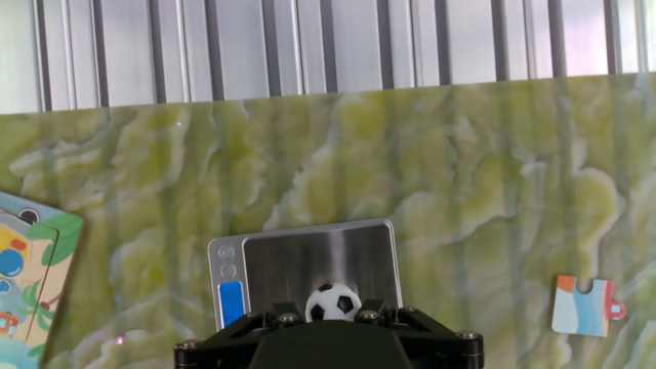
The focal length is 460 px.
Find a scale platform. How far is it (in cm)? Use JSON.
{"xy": [272, 265], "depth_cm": 31.4}
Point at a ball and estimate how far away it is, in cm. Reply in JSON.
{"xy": [333, 301], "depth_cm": 26.6}
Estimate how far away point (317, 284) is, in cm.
31.4
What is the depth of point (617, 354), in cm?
33.0
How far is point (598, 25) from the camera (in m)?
0.328
